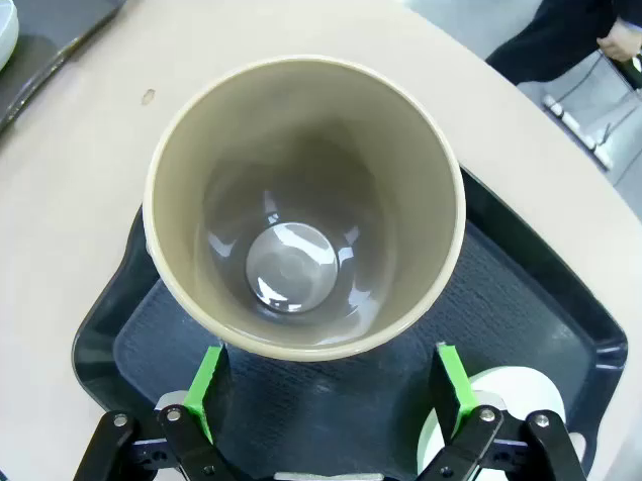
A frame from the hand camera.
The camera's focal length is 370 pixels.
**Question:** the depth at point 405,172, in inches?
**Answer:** Approx. 4.7 inches.

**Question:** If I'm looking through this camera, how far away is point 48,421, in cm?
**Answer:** Approx. 20.4 centimeters.

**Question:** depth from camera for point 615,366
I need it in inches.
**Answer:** Approx. 9.8 inches.

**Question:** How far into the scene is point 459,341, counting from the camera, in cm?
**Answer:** Approx. 25.3 centimeters.

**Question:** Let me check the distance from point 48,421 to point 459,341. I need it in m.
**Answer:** Approx. 0.329 meters.

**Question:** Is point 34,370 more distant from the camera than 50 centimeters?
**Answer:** No.

